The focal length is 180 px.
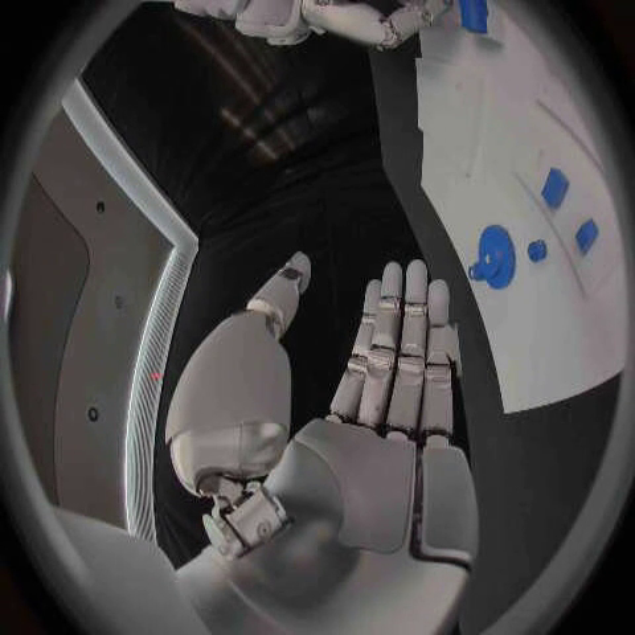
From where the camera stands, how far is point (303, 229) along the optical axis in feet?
3.08

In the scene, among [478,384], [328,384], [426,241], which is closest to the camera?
[478,384]

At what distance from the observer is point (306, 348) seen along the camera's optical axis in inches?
29.26

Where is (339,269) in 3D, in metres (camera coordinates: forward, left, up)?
(0.795, -0.087, 0.177)

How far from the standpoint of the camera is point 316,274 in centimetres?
82.0

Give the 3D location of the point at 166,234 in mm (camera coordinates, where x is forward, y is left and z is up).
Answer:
(1038, 1200, 522)

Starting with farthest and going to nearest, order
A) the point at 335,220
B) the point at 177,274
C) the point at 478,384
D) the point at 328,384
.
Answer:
the point at 177,274 > the point at 335,220 > the point at 328,384 > the point at 478,384

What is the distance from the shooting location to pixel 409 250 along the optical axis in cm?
70.5

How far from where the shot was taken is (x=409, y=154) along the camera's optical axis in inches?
11.84

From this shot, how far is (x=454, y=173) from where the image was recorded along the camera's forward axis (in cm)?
18.6

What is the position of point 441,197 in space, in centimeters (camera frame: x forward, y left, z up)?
(23.7, -20.6, 16.4)

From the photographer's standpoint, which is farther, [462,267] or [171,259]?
[171,259]

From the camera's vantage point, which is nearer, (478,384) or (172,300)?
(478,384)

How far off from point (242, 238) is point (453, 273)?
47.37 inches

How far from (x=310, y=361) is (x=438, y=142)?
2.236ft

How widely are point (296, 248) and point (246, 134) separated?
2.240 feet

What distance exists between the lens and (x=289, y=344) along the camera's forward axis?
0.77 meters

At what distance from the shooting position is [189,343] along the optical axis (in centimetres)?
101.9

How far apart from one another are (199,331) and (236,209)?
77.9 cm

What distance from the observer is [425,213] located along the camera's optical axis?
0.30 meters

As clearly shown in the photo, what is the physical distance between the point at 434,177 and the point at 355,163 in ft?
3.04

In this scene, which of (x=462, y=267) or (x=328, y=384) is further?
(x=328, y=384)

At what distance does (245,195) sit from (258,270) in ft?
1.86
